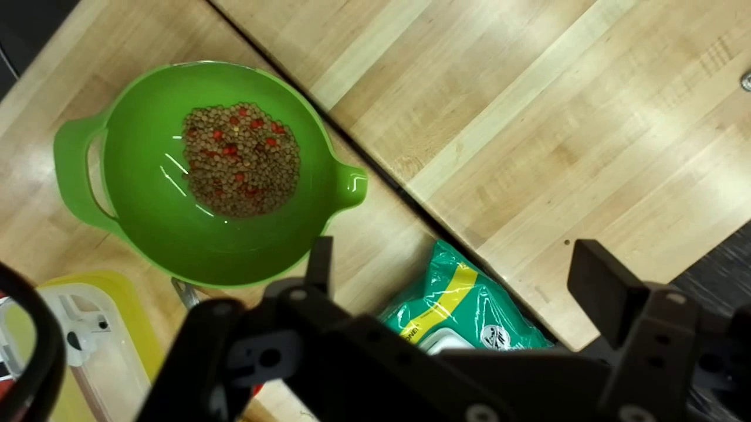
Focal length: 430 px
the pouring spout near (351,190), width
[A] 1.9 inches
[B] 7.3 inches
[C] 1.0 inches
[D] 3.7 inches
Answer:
[C] 1.0 inches
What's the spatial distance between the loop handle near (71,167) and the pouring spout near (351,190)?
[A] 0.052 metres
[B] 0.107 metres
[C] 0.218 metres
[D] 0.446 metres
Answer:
[C] 0.218 metres
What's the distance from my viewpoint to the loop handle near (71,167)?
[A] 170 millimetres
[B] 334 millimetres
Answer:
[B] 334 millimetres
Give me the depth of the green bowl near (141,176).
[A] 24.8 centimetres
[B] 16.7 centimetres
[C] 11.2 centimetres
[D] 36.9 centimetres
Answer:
[D] 36.9 centimetres
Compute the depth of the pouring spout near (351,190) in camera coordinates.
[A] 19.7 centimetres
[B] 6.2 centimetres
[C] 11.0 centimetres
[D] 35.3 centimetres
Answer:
[D] 35.3 centimetres
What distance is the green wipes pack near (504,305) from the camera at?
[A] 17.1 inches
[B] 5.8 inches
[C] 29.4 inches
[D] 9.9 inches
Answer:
[A] 17.1 inches
